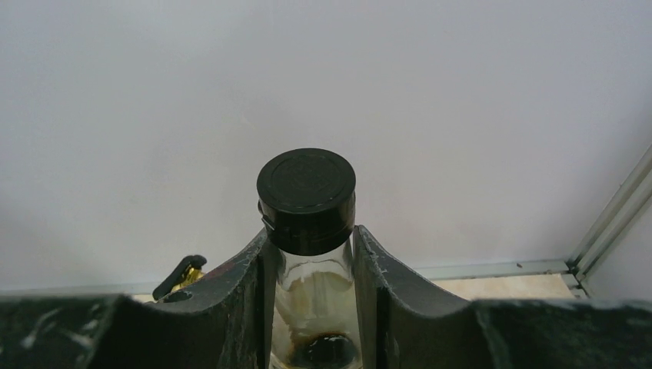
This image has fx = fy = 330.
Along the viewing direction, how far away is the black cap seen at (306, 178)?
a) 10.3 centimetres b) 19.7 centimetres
a
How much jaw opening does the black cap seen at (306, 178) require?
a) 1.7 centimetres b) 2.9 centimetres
b
